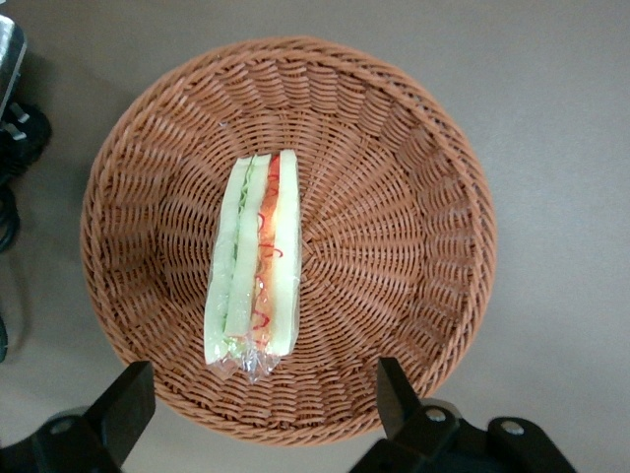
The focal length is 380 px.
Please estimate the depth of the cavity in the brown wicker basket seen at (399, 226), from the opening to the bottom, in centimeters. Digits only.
4
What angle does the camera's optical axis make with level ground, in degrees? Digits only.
80
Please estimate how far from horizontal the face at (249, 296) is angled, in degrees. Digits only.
47
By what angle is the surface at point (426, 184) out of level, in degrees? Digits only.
62
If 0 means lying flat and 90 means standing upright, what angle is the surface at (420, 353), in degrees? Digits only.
67
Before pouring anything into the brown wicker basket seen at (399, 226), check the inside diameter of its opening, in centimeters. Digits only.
27
